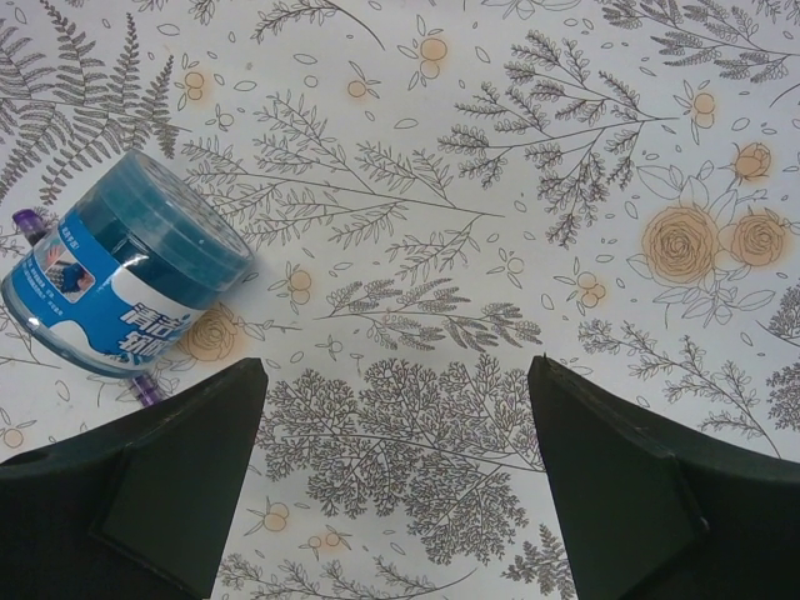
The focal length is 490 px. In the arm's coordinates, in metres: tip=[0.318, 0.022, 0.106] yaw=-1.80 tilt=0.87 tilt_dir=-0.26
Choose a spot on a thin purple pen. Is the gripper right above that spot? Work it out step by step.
Thin purple pen: pixel (25, 225)
Going straight down, the gripper lands at: (391, 344)
Error right in the picture ≈ -0.171 m
Error up in the picture ≈ 0.056 m
Picture right, in the arm's axes = (cos(yaw), sin(yaw)) = (cos(-1.80), sin(-1.80)) = (-0.227, -0.974)
Picture up, in the arm's axes = (-sin(yaw), cos(yaw)) = (0.974, -0.227)
Move = error right * picture right + error up * picture up = -0.171 * (-0.227, -0.974) + 0.056 * (0.974, -0.227) = (0.093, 0.154) m
Target = tip + move = (0.318, 0.022) + (0.093, 0.154) = (0.411, 0.176) m
Distance to move = sqrt(0.093^2 + 0.154^2) = 0.180 m
Lined up (within 0.02 m)? 0.180 >= 0.02, so no
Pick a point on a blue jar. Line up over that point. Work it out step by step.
Blue jar: pixel (119, 281)
Going straight down, the gripper lands at: (391, 344)
Error right in the picture ≈ -0.099 m
Error up in the picture ≈ 0.027 m
Picture right, in the arm's axes = (cos(yaw), sin(yaw)) = (cos(-1.80), sin(-1.80)) = (-0.227, -0.974)
Picture up, in the arm's axes = (-sin(yaw), cos(yaw)) = (0.974, -0.227)
Move = error right * picture right + error up * picture up = -0.099 * (-0.227, -0.974) + 0.027 * (0.974, -0.227) = (0.049, 0.090) m
Target = tip + move = (0.318, 0.022) + (0.049, 0.090) = (0.367, 0.112) m
Distance to move = sqrt(0.049^2 + 0.090^2) = 0.102 m
Already lined up (within 0.02 m)? 0.102 >= 0.02, so no
